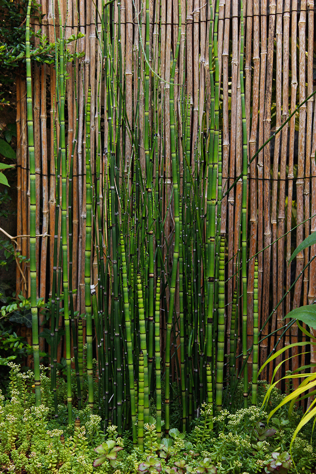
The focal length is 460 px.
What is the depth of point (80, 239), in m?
1.270
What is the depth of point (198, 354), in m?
1.035
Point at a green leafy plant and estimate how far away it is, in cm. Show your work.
Pixel: (107, 452)
Endpoints: (95, 467), (114, 441)
Apparent size = sqrt((114 - 95)^2 + (467 - 441)^2) = 32 px
Actual size: about 6.0 cm
Depth = focal length * actual size / apparent size = 460 * 6.0 / 32 = 86.2 cm
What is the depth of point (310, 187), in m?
1.176
